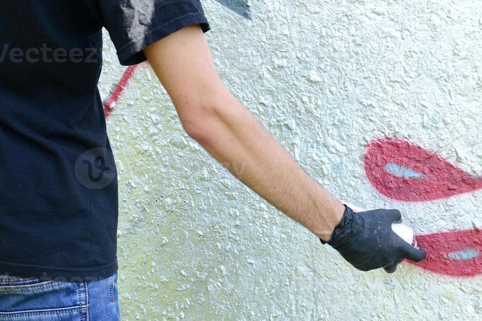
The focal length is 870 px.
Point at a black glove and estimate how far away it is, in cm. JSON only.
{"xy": [372, 240], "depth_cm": 133.0}
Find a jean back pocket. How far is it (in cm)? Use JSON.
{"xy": [33, 314], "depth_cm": 118.4}
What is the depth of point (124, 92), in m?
1.80
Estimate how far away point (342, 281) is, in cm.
158.7
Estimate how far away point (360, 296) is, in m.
1.57
